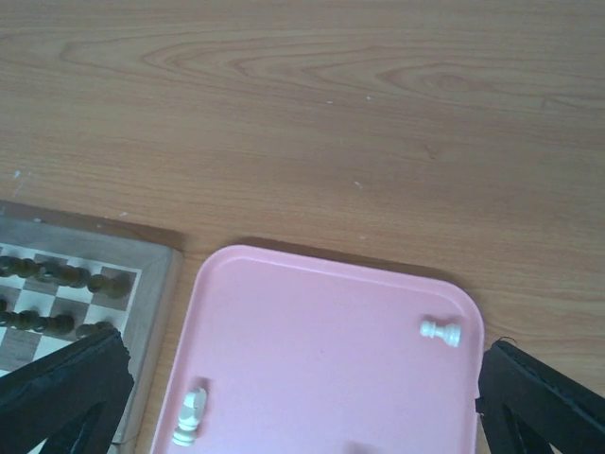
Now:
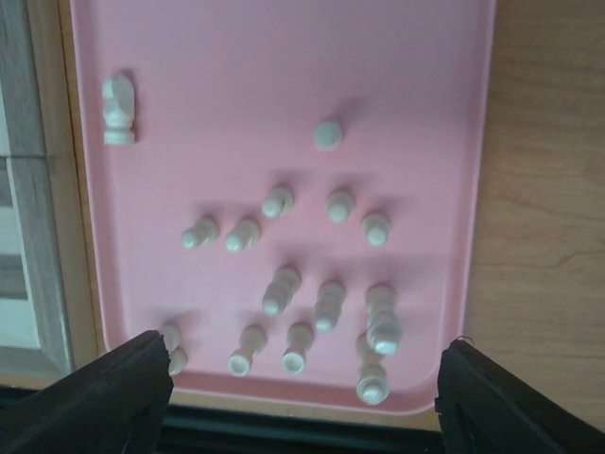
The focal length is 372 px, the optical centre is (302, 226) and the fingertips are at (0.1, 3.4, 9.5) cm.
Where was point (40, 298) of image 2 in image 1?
out of view
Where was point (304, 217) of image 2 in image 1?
out of view
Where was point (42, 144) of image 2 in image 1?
[122, 433]
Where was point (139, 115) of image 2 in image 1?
[204, 418]
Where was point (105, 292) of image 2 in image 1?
out of view
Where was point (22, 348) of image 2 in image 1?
out of view
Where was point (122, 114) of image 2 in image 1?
[194, 420]
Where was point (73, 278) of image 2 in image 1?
out of view
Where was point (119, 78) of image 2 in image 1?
[200, 391]
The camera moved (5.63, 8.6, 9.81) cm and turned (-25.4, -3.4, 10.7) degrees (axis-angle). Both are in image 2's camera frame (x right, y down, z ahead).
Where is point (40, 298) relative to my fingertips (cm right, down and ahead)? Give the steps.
Same point in image 1: out of view, so can't triangulate
Depth: about 22.8 cm
Right of the camera: about -16.4 cm
Down from the camera: about 4.5 cm
Offset = (right, down, depth) - fingertips = (-16.4, 4.5, 22.8) - (0.1, 3.4, 9.5) = (-16.5, 1.1, 13.3) cm
Between the fingers? no
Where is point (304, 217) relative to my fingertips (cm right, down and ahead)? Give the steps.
Same point in image 1: out of view, so can't triangulate
Depth: about 21.6 cm
Right of the camera = (x - centre x) * depth / focal length = (304 - 302) * 21.6 / 372 = 0.1 cm
Down from the camera = (y - centre y) * depth / focal length = (217 - 226) * 21.6 / 372 = -0.5 cm
Offset = (right, down, depth) - fingertips = (0.1, -0.5, 21.6) - (0.1, 3.4, 9.5) = (0.0, -3.9, 12.1) cm
Between the fingers? no
